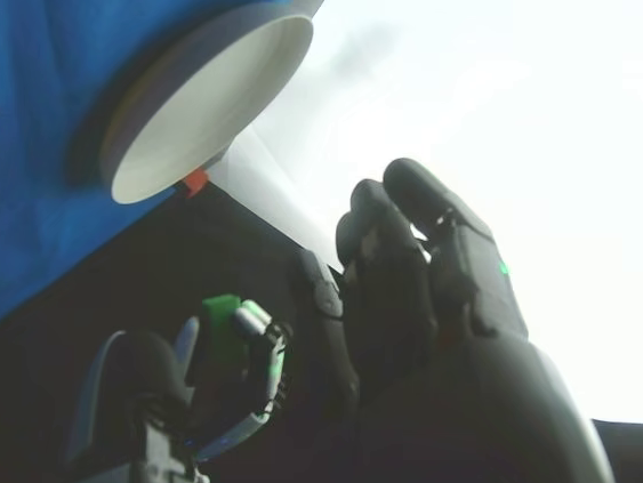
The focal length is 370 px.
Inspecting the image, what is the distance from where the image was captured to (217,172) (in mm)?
639

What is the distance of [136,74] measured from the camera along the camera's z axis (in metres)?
0.230

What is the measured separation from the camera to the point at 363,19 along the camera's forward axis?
363mm

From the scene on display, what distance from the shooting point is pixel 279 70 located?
0.355 metres
